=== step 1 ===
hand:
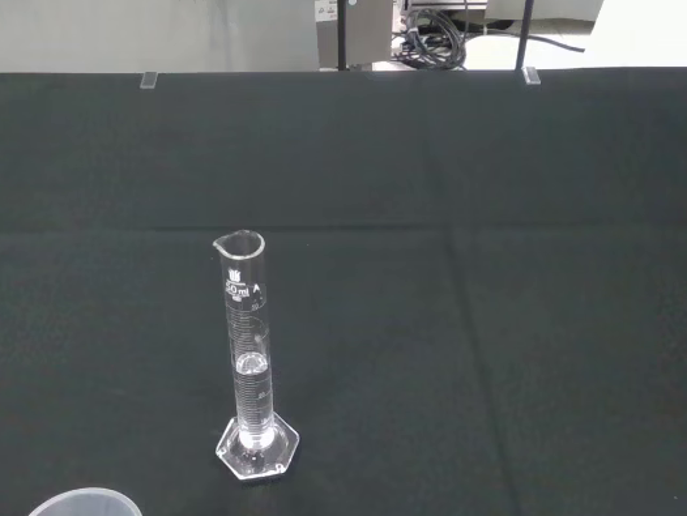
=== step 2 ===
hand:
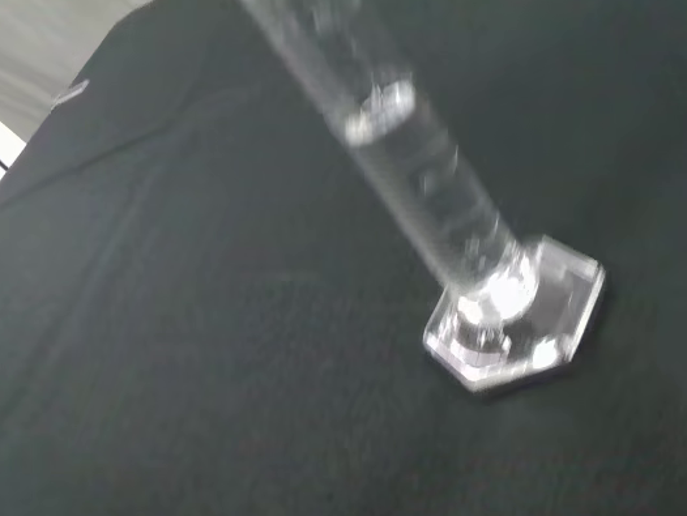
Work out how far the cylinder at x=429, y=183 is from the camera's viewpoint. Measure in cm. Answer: 22.6 cm
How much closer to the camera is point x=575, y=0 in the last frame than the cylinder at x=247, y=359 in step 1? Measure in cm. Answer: 12.8 cm
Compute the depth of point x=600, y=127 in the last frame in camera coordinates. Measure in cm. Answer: 31.9 cm
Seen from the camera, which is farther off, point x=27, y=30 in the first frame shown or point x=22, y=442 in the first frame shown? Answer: point x=27, y=30 in the first frame shown
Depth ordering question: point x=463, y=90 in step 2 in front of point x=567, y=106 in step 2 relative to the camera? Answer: no
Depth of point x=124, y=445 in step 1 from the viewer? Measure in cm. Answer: 59.9 cm
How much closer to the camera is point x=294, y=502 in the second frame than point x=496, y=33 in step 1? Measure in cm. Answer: 246.3 cm
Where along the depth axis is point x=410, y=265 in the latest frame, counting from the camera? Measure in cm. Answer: 32.1 cm
